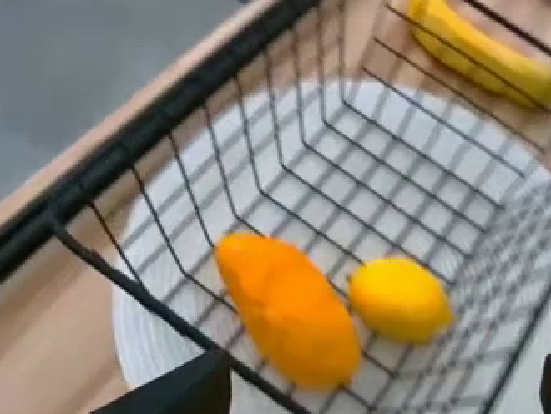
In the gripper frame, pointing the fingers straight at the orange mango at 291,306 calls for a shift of 45 mm to the left and 65 mm down.
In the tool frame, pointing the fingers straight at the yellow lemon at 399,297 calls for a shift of 21 mm to the right and 68 mm down.
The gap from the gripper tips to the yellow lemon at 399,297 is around 232 mm.
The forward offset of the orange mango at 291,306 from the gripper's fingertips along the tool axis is 198 mm.
